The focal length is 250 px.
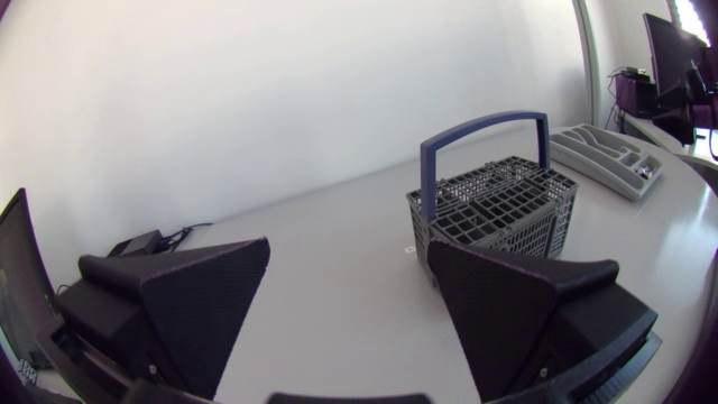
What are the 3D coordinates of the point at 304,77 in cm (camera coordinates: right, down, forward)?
(-12.1, -29.1, 65.6)

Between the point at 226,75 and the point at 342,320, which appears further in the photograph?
the point at 226,75

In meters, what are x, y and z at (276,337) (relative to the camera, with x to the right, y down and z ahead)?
(-0.102, 0.218, 0.303)

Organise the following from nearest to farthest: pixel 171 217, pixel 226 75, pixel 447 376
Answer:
1. pixel 447 376
2. pixel 226 75
3. pixel 171 217

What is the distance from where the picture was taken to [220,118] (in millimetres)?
644

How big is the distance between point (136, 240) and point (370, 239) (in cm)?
75.6

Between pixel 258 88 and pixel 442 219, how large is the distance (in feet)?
1.956

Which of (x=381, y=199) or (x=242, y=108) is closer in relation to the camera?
(x=381, y=199)

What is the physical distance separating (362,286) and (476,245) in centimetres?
20.7

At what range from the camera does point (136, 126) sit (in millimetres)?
582

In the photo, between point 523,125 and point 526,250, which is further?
point 523,125

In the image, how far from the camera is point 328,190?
29.27 inches

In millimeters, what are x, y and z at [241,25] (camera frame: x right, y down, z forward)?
(-296, -439, 564)

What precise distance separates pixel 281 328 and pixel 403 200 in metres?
0.383

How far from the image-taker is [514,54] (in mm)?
738

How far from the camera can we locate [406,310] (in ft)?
0.996

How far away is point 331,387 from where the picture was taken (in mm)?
219

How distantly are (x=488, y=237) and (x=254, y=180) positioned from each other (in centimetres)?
66.0

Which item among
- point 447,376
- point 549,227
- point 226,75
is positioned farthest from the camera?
point 226,75

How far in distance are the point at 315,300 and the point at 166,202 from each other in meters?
0.650

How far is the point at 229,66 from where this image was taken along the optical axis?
60.0 centimetres

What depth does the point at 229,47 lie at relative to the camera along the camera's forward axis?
58.1 centimetres

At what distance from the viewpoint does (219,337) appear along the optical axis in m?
0.062
